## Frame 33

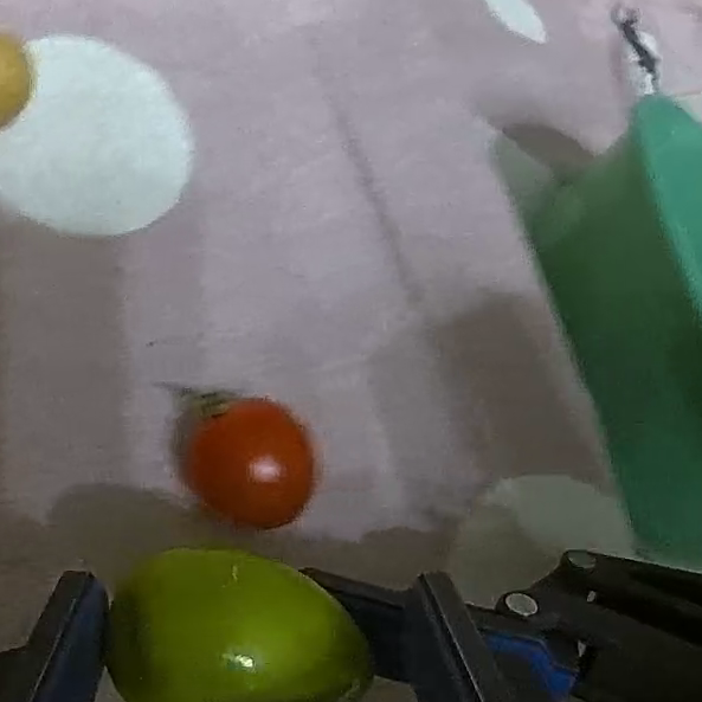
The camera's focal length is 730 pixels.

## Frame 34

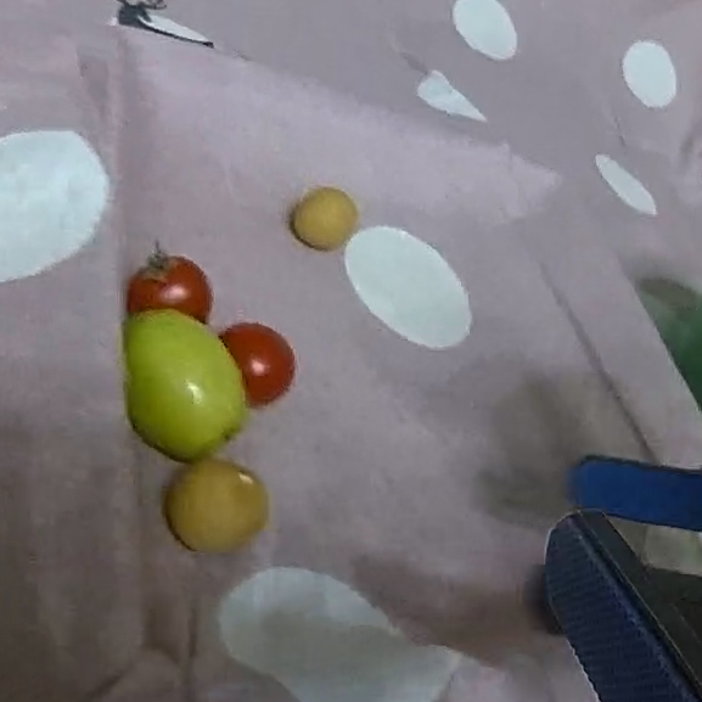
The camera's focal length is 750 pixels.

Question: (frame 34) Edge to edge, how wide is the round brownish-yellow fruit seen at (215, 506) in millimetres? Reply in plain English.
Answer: Approximately 28 millimetres.

